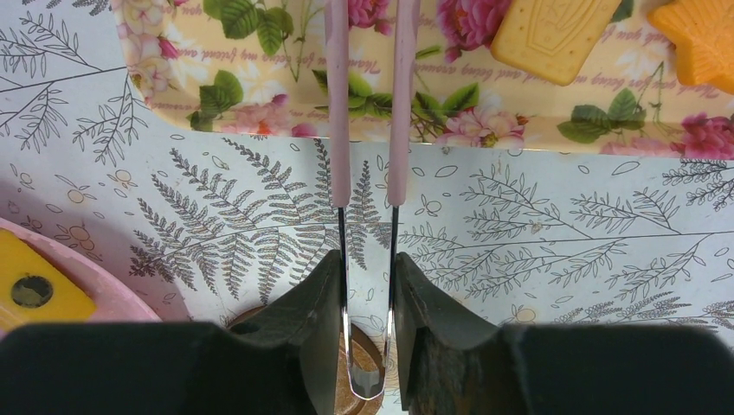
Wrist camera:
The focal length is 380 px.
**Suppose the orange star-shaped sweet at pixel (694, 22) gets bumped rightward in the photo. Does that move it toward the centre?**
no

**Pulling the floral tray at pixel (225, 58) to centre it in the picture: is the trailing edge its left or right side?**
left

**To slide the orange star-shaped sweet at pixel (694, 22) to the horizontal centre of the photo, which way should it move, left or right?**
left

